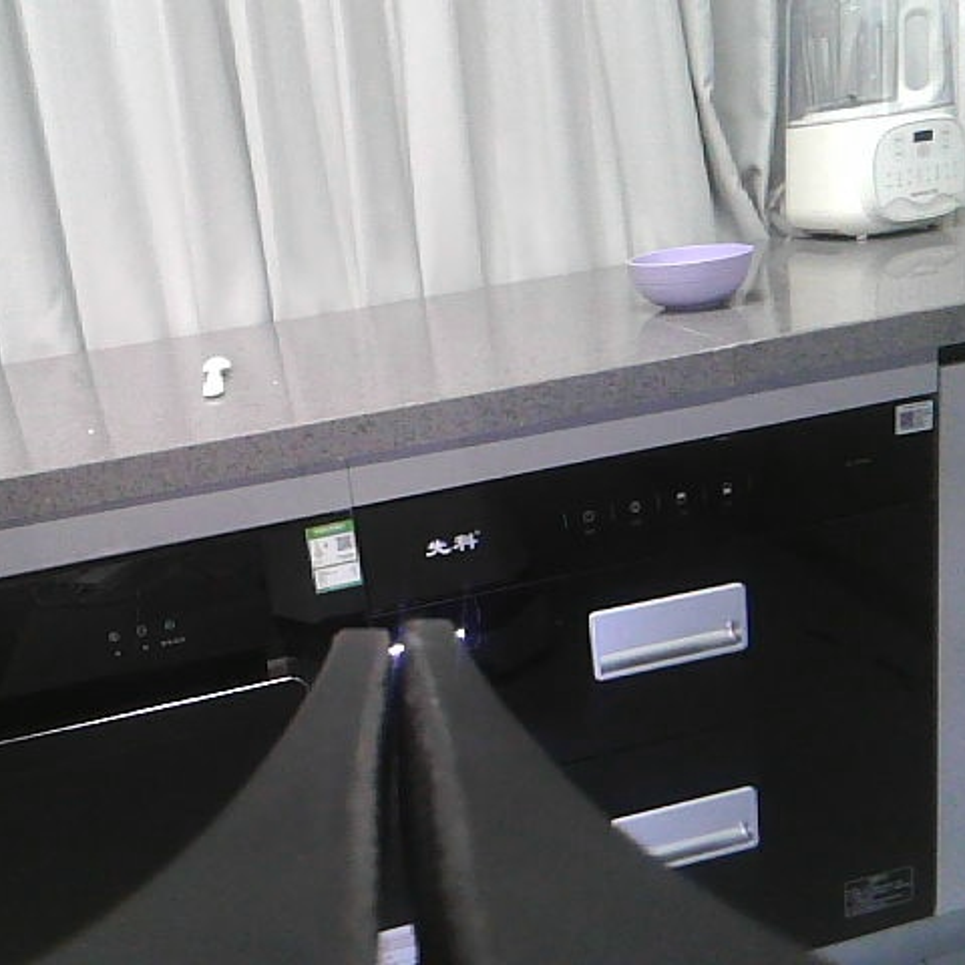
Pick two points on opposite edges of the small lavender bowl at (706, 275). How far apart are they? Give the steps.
Physical size ≈ 11.3 cm
Edge pixels: (636, 283), (746, 272)
Apparent size = sqrt((746 - 636)^2 + (283 - 272)^2) = 111 px
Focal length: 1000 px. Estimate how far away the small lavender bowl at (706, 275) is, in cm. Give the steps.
Depth = focal length * physical size / apparent size = 1000 * 11.3 / 111 = 101.8 cm
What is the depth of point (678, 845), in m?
1.05
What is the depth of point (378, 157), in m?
1.45
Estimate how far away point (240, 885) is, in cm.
6.7
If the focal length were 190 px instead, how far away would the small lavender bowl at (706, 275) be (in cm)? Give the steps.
Depth = focal length * physical size / apparent size = 190 * 11.3 / 111 = 19.3 cm
